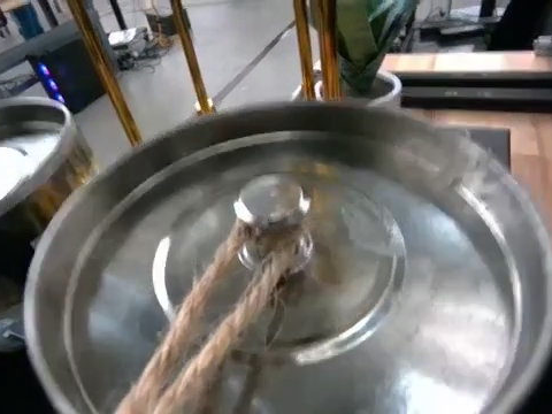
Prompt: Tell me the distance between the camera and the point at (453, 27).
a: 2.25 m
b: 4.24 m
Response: a

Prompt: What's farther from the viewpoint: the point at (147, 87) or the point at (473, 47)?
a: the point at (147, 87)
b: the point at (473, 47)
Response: a

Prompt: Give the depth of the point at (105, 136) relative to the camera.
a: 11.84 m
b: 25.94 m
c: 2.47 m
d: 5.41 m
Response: c

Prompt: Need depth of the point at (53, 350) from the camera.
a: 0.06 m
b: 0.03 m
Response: a

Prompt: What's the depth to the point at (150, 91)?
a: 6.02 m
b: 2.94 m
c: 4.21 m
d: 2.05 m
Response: b

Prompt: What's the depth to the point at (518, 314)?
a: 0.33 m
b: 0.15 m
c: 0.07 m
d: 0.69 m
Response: c

